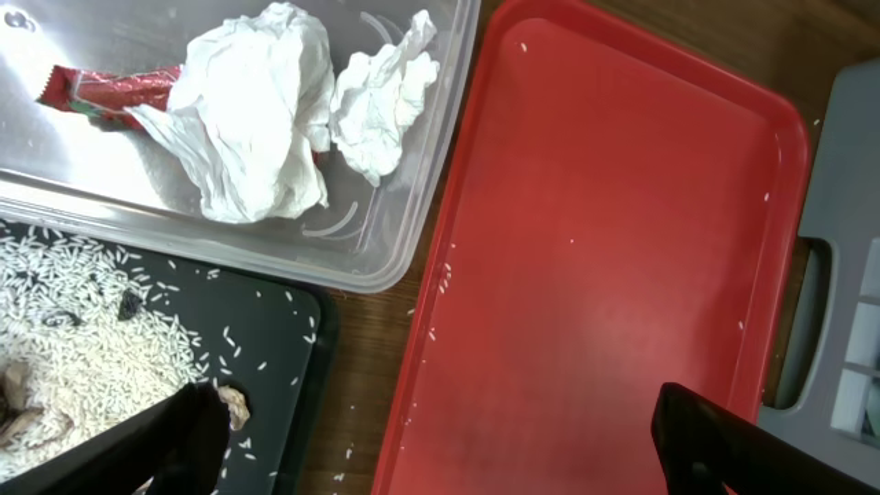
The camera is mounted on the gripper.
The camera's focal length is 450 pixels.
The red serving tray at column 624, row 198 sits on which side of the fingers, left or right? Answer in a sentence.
The red serving tray at column 624, row 198 is positioned to the gripper's right.
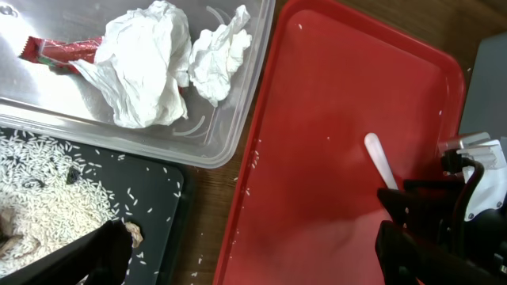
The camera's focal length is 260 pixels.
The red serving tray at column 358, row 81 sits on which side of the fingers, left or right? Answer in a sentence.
The red serving tray at column 358, row 81 is positioned to the gripper's right.
